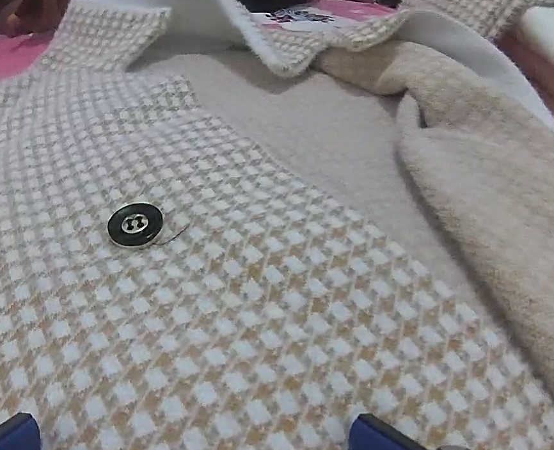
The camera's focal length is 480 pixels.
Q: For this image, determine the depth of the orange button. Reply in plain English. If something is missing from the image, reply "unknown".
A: unknown
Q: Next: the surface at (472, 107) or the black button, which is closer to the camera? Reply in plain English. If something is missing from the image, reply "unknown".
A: The black button is closest.
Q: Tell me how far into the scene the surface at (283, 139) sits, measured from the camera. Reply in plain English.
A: The camera is 32.0cm from the surface at (283, 139).
